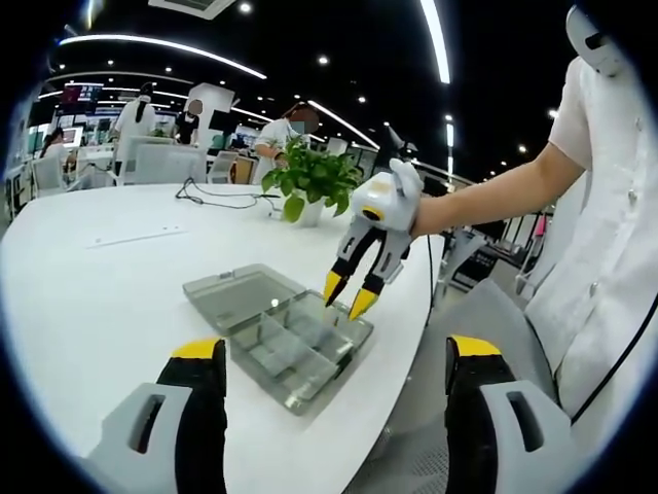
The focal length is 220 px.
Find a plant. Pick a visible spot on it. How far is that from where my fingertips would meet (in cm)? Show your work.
Where the fingertips would meet: pixel (339, 347), depth ~ 11.6 cm
Plant: pixel (327, 177), depth ~ 68.8 cm
Forward = object depth - fingertip depth = 68.8 - 11.6 = 57.2 cm
Right of the fingertips ~ -2.4 cm
Down from the fingertips ~ -28.3 cm
Straight-line distance = sqrt(forward**2 + right**2 + down**2) = sqrt(57.2**2 + (-2.4)**2 + (-28.3)**2) = 63.9 cm
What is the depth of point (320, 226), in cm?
84.0
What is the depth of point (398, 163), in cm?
22.6
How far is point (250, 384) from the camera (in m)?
0.190
